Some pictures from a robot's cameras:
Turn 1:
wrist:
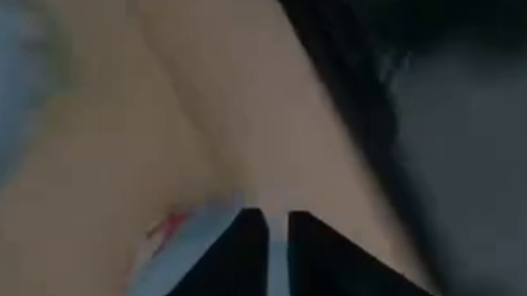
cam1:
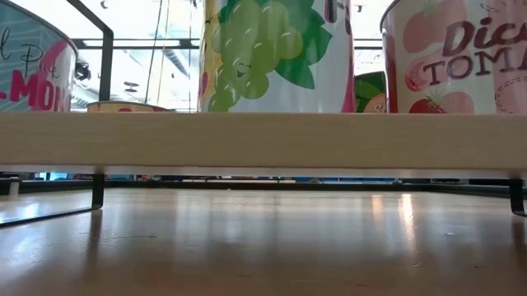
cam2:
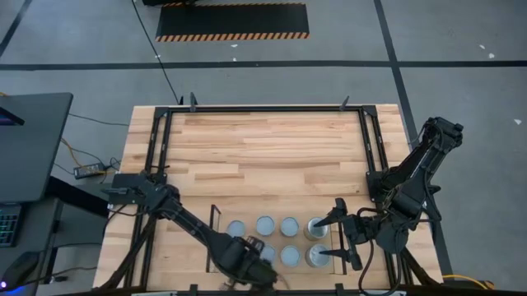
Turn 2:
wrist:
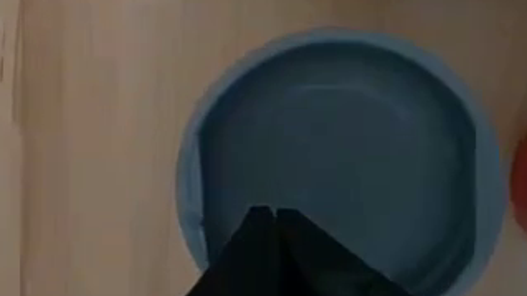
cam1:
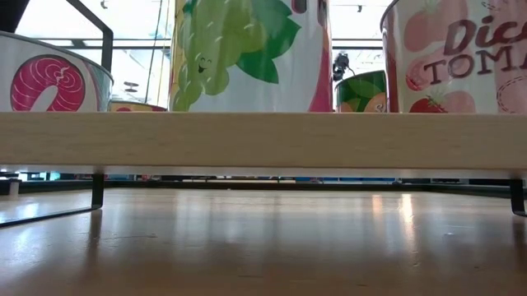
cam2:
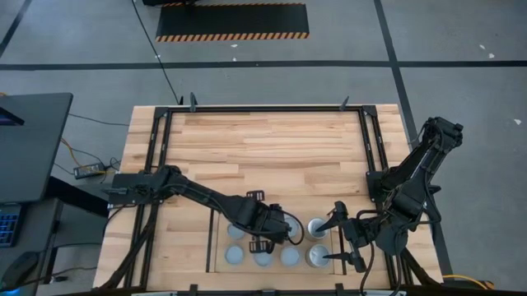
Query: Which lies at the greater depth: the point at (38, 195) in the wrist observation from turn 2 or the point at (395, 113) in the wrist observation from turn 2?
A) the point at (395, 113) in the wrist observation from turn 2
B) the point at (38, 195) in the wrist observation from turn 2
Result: B)
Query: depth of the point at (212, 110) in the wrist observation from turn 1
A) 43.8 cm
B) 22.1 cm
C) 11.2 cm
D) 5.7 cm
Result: B)
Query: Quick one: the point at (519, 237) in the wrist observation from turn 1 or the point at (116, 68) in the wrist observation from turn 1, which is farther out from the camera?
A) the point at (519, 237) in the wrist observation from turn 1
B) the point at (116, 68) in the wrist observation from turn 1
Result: A)
